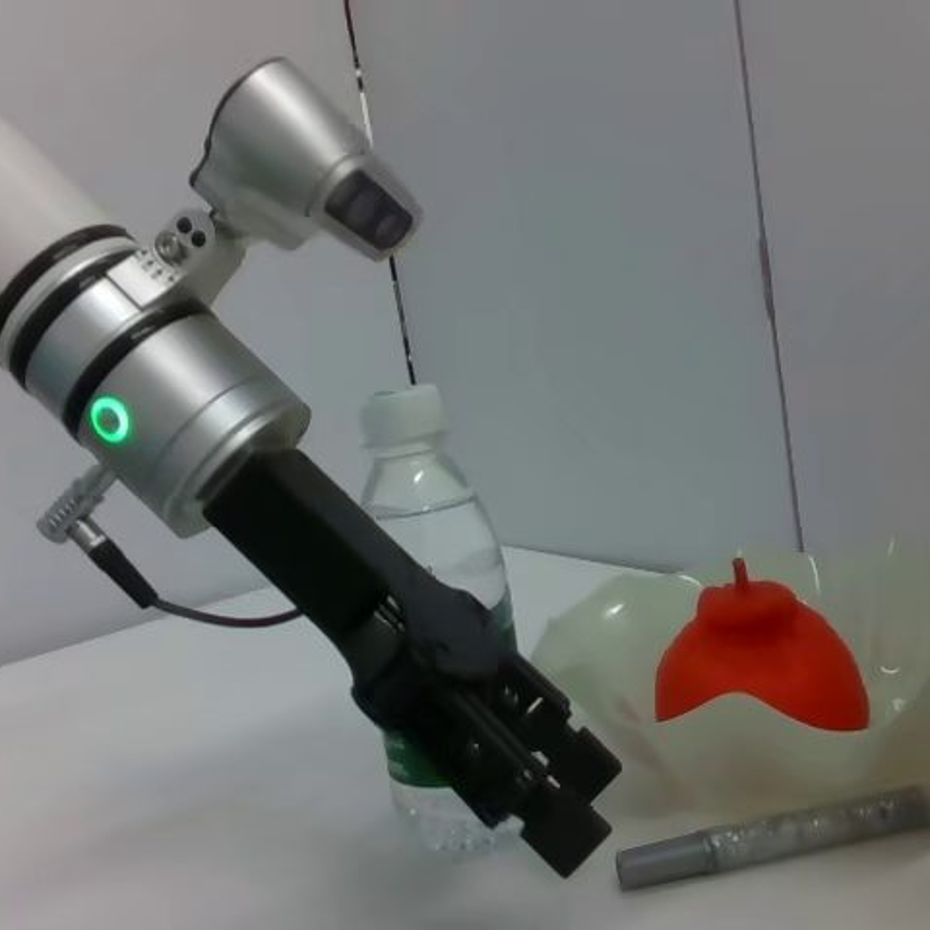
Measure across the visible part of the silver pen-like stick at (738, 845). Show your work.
Physical size ≈ 11.5 cm
Edges: (616, 872), (929, 805)
Size in pixels = √((929 - 616)² + (872 - 805)²) = 320 px
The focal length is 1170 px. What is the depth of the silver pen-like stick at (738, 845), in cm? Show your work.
Distance from the camera = focal length × physical size / size in pixels = 1170 × 11.5 / 320 = 42.0 cm
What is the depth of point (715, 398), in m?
0.72
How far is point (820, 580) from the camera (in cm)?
57.1
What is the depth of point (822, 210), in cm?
62.9
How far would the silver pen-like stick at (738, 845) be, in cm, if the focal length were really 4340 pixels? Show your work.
Distance from the camera = focal length × physical size / size in pixels = 4340 × 11.5 / 320 = 156.0 cm
